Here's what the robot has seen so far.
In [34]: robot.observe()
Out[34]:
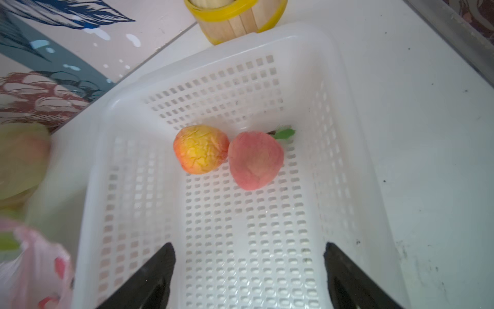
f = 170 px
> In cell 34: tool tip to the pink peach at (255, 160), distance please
roughly 9.8 cm
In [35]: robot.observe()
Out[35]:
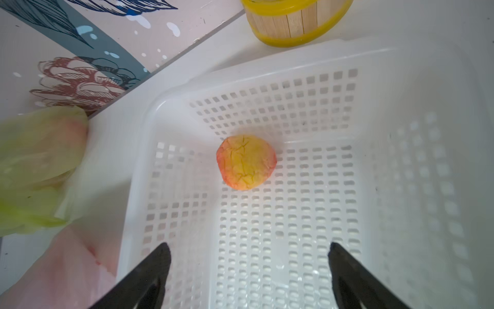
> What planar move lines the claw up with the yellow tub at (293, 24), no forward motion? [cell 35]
right 5.7 cm and up 12.6 cm
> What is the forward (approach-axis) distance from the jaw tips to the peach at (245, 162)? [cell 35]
roughly 9.7 cm
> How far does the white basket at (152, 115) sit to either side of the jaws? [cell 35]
left 10.8 cm
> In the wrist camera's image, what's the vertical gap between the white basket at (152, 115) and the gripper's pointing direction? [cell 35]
up 3.6 cm
